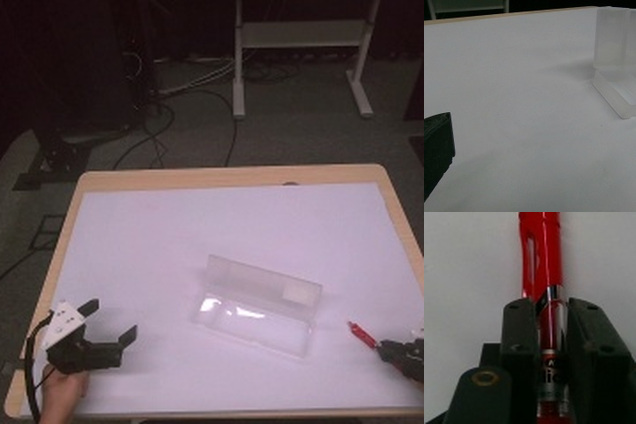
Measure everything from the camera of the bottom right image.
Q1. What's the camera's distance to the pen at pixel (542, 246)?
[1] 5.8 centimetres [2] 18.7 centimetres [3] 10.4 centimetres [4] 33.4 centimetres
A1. [3] 10.4 centimetres

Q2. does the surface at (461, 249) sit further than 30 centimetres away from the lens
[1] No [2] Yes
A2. [1] No

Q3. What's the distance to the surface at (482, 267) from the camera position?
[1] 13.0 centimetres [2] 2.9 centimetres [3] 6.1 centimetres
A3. [1] 13.0 centimetres

